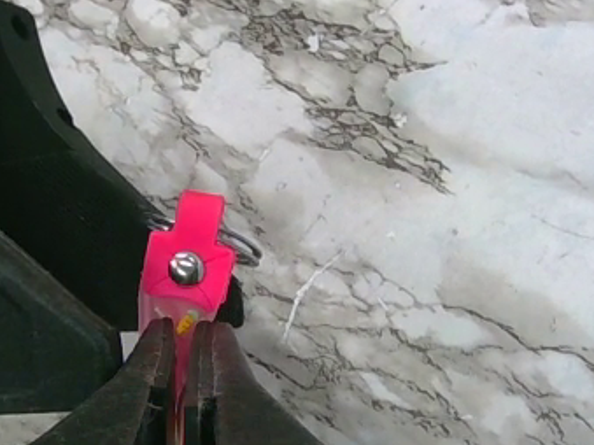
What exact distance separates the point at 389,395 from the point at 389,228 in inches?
2.59

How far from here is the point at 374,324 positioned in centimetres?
27.3

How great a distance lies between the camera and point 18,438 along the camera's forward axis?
284 mm

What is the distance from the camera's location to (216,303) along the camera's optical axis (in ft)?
0.474

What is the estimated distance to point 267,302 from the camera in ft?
0.930

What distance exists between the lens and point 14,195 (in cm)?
18.8

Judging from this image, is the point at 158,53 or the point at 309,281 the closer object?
the point at 309,281

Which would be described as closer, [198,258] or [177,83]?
[198,258]

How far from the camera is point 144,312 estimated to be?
0.488ft

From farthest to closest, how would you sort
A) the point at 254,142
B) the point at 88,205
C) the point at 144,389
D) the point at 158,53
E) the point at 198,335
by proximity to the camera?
the point at 158,53, the point at 254,142, the point at 88,205, the point at 198,335, the point at 144,389

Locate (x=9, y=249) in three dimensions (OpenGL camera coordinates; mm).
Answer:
(-50, -5, -116)

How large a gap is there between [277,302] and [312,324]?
0.017 metres

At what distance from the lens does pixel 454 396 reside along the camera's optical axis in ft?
0.853

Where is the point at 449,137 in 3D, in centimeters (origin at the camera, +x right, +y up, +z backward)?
(6.1, 3.4, -29.2)

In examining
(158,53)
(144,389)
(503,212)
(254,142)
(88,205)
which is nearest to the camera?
(144,389)

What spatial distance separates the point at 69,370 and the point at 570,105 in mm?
239

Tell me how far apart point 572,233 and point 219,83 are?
16.2cm

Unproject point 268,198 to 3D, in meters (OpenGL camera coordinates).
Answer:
(-0.013, 0.010, -0.298)

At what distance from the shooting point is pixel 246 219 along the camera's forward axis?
0.973 ft

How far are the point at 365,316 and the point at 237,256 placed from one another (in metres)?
0.058

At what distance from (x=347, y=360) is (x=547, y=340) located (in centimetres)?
7.3

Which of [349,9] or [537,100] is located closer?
[537,100]

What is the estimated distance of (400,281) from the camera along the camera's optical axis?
0.908 feet
